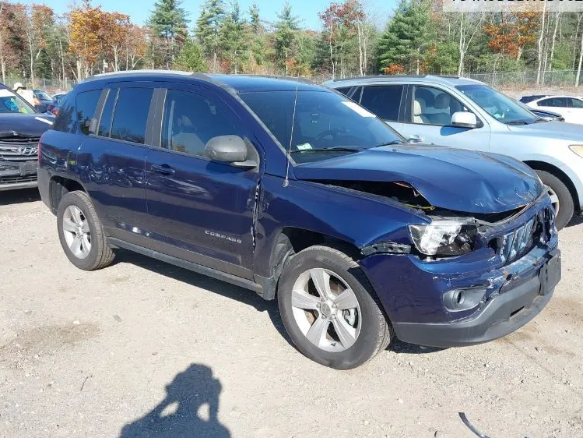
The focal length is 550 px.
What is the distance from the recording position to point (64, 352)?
12.9 feet

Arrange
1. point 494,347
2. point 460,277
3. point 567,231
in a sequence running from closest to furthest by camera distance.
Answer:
point 460,277 < point 494,347 < point 567,231

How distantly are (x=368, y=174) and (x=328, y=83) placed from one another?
17.4 feet

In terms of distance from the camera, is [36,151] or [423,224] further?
[36,151]

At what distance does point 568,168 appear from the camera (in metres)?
6.34

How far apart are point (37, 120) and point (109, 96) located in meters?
4.74

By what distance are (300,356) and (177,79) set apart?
2433 mm

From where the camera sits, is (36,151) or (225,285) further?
(36,151)

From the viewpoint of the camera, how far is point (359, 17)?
165ft

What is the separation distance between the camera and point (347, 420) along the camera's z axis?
3115 millimetres

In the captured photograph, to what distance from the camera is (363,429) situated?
3.03m

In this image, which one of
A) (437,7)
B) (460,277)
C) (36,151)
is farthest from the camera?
(437,7)

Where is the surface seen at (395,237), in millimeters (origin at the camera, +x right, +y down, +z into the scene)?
(592, 104, 3134)

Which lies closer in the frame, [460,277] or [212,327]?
[460,277]

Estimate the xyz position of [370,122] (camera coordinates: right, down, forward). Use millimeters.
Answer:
(683, -835, 4802)

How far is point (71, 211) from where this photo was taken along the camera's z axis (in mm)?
5538

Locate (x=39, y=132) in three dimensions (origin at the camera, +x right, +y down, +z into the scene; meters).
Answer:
(-3.98, -1.36, 8.78)

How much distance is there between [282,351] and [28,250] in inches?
151

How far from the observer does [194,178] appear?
4182 millimetres

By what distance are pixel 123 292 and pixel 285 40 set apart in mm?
43734

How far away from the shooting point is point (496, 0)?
4737 cm

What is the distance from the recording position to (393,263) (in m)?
3.13

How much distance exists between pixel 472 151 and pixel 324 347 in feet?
6.15
